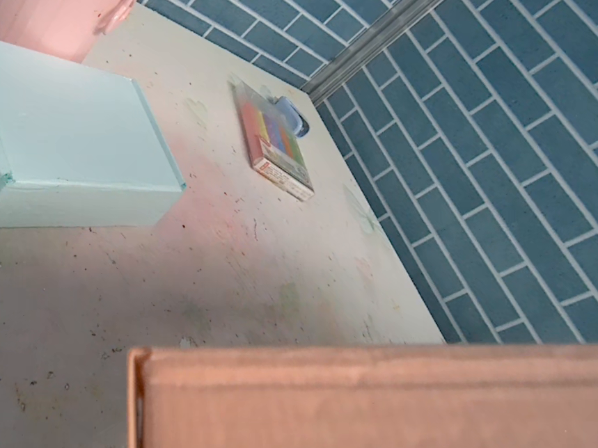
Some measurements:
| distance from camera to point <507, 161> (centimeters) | 84.6 |
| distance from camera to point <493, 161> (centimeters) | 85.3 |
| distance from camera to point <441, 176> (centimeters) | 88.9 |
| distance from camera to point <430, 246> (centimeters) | 88.7 |
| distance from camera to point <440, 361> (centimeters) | 8.5 |
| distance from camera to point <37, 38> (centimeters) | 28.3 |
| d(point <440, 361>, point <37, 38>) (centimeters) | 31.1 |
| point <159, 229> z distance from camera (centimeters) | 36.3 |
